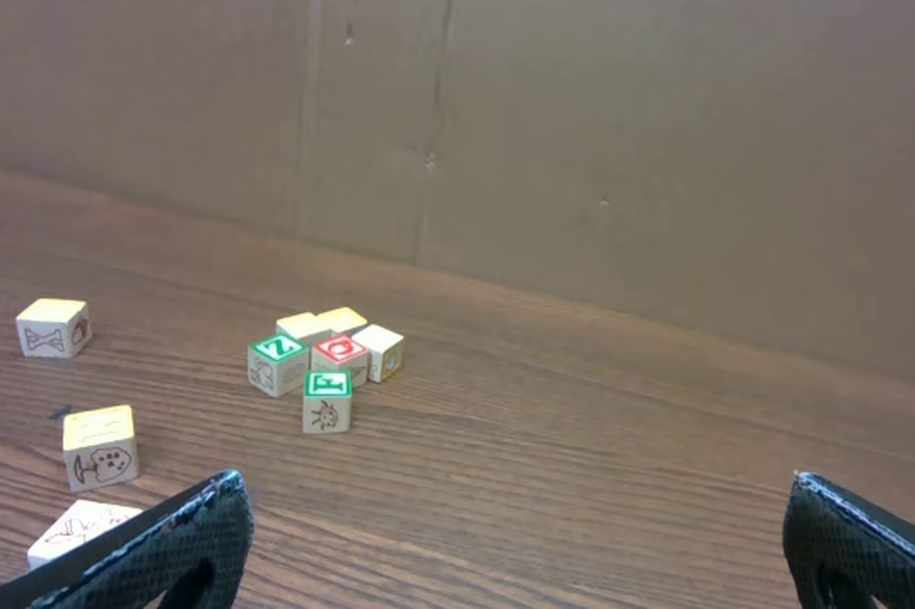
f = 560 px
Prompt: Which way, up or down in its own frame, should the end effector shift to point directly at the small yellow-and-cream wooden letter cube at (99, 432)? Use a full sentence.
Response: For pointing at the small yellow-and-cream wooden letter cube at (99, 432), the required vertical shift in the end effector's frame is down.

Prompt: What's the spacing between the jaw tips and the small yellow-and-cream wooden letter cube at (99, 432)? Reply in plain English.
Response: Straight-line range from the fingertips to the small yellow-and-cream wooden letter cube at (99, 432): 0.302 m.

